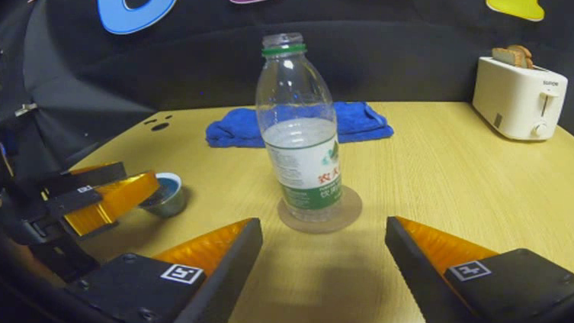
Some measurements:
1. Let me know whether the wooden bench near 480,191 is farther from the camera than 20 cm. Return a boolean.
True
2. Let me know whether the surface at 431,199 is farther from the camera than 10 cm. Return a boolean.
True
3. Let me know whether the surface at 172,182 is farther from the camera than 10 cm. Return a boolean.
True
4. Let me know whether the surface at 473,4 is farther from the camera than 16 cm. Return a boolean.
True
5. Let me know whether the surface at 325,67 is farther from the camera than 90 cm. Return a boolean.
False
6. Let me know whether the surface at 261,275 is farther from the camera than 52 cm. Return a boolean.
False
